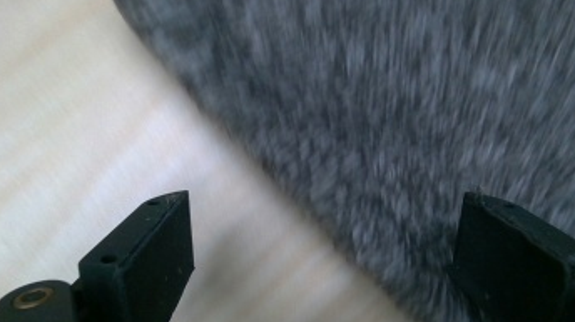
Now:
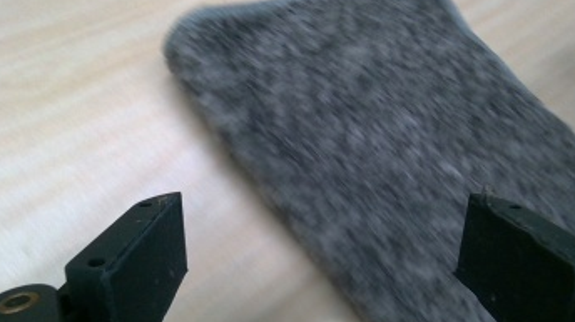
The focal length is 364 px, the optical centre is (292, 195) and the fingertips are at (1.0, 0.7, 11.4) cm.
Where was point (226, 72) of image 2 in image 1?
[180, 6]
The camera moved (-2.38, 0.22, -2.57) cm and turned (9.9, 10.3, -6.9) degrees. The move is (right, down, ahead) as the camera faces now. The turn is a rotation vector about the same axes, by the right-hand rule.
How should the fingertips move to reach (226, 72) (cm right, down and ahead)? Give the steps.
Match in image 1: (180, 6)
Lens distortion: small
Corrected for the turn = (180, 6) rotated by (-9.9, -10.3, 6.9) degrees = (136, 55)
Shift in x = 136 - 226 = -90 px
Pixels from centre = 136 - 292 = -156 px
Depth = (focal length * move right - pixels from centre * move ahead) / shift = (364 * (-2.38) - (-156) * (-2.57)) / (-90) = (-866.32 - 400.92) / (-90) = -1267.24 / (-90) = 14.1 cm
Right of the camera = (x - centre x) * depth / focal length = (226 - 292) * 14.1 / 364 = -2.6 cm
Down from the camera = (y - centre y) * depth / focal length = (72 - 195) * 14.1 / 364 = -4.8 cm
From the fingertips = (right, down, depth) - fingertips = (-2.6, -4.8, 14.1) - (1.0, 0.7, 11.4) = (-3.6, -5.5, 2.7) cm
Between the fingers? no
